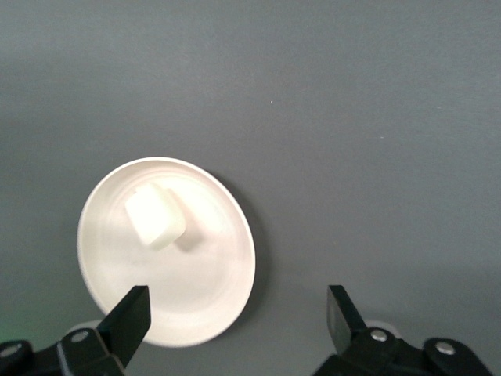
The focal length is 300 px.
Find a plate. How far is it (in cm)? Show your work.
Pixel: (199, 278)
Edge pixels: (88, 198), (245, 302)
Apparent size = √((245 - 88)² + (302 - 198)²) = 188 px
True size ≈ 19.5 cm
Distance = focal length · true size / apparent size = 300 · 19.5 / 188 = 31.1 cm
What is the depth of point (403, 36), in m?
0.27
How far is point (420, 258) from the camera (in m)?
0.28
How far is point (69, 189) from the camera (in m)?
0.35
